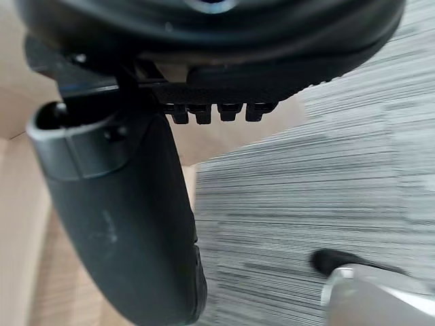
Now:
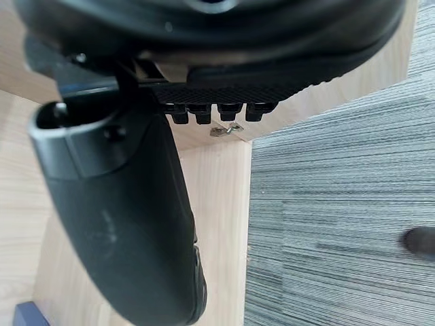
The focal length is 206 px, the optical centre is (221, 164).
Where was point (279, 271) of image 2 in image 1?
[214, 290]
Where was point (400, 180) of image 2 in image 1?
[308, 206]
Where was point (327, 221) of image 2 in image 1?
[254, 242]
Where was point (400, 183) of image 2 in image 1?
[308, 208]
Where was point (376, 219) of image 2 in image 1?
[292, 241]
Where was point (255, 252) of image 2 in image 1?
hidden
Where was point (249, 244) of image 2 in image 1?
hidden
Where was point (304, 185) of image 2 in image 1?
[236, 208]
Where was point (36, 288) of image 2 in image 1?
out of view
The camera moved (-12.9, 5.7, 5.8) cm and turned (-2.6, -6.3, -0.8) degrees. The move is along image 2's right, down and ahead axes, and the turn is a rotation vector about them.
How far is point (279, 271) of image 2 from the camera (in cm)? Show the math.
Same point in image 1: (214, 290)
Lens distortion: small
Corrected for the turn = (214, 290) rotated by (2.6, 6.3, 0.8) degrees = (235, 278)
Shift in x = 235 − 279 = -44 px
Pixels from centre = 235 − 221 = 14 px
Depth = (focal length × move right − pixels from centre × move ahead) / shift = (206 × (-12.9) − 14 × 5.8) / (-44) = (-2657.4 − 81.2) / (-44) = -2738.6 / (-44) = 62.2 cm
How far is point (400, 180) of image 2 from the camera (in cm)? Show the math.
Same point in image 1: (308, 206)
Lens distortion: small
Corrected for the turn = (308, 206) rotated by (2.6, 6.3, 0.8) degrees = (335, 200)
Shift in x = 335 − 400 = -65 px
Pixels from centre = 335 − 221 = 114 px
Depth = (focal length × move right − pixels from centre × move ahead) / shift = (206 × (-12.9) − 114 × 5.8) / (-65) = (-2657.4 − 661.2) / (-65) = -3318.6 / (-65) = 51.1 cm
